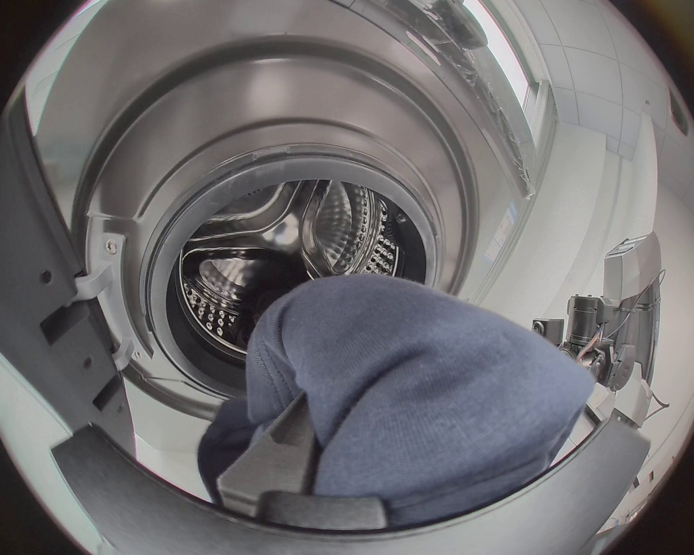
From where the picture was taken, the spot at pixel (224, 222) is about 13.4 inches away.
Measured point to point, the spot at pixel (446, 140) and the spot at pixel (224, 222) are 15.8 inches apart.
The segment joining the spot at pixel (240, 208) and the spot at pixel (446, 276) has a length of 15.4 inches.
